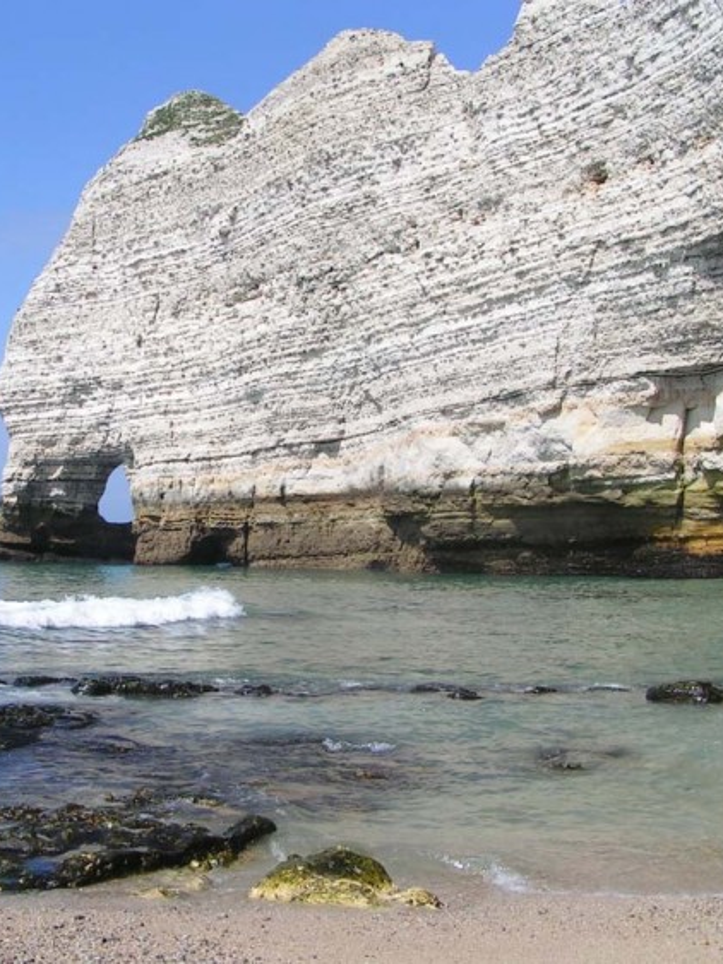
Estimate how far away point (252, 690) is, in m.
10.559
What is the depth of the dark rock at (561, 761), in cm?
739.1
